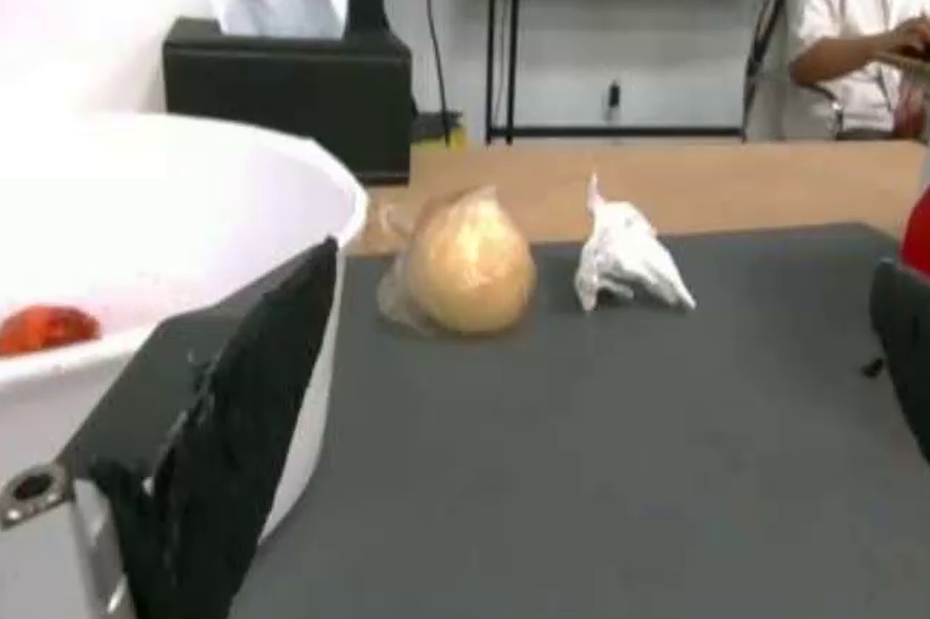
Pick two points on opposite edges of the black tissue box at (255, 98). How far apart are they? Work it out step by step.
Physical size ≈ 19.9 cm
Edges: (166, 93), (411, 109)
Apparent size = √((411 − 166)² + (109 − 93)²) = 246 px
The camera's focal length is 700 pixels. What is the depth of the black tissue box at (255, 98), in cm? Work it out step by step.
Depth = focal length × physical size ÷ apparent size = 700 × 19.9 ÷ 246 = 56.6 cm
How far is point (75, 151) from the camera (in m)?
0.362
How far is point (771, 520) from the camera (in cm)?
32.2
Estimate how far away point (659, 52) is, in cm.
325.2
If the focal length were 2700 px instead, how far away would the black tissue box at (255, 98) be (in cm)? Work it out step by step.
Depth = focal length × physical size ÷ apparent size = 2700 × 19.9 ÷ 246 = 218.4 cm
